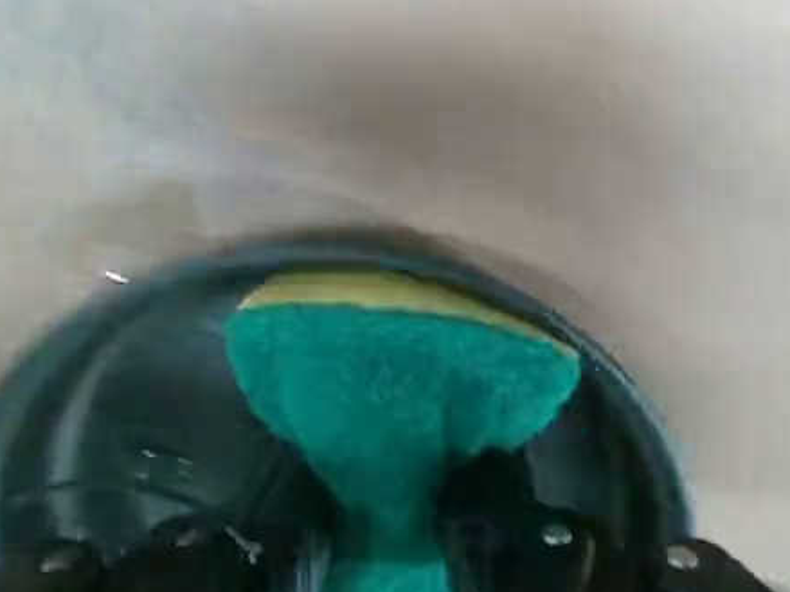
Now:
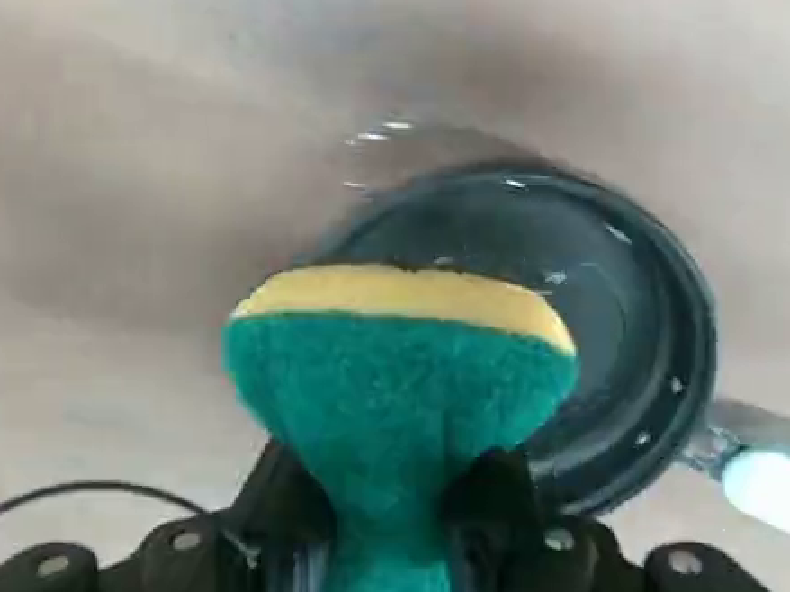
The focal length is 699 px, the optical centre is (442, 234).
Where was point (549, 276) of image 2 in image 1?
hidden
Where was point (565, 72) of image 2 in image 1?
[411, 83]
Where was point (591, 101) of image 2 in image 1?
[458, 128]
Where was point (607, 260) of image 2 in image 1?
hidden
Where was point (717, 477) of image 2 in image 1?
out of view
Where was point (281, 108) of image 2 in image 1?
out of view
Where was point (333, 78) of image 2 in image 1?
[38, 105]
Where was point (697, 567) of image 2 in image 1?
on the gripper
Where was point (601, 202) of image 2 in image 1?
[475, 295]
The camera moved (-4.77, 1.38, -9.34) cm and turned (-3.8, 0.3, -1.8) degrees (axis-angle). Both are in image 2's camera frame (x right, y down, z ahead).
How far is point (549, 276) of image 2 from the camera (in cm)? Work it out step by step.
Match in image 1: hidden, so can't triangulate
Depth ≈ 26.4 cm
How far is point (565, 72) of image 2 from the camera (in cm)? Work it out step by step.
Match in image 1: (411, 83)
Lens distortion: small
Without the rotation = (411, 83) rotated by (3.8, -0.3, 1.8) degrees = (412, 33)
Disparity in x = 412 - 565 = -153 px
Pixels from centre = 412 - 442 = -30 px
Depth = (focal length · move right - pixels from centre · move ahead) / disparity = (699 · (-4.77) - (-30) · (-9.34)) / (-153) = (-3334.23 - 280.2) / (-153) = -3614.43 / (-153) = 23.6 cm
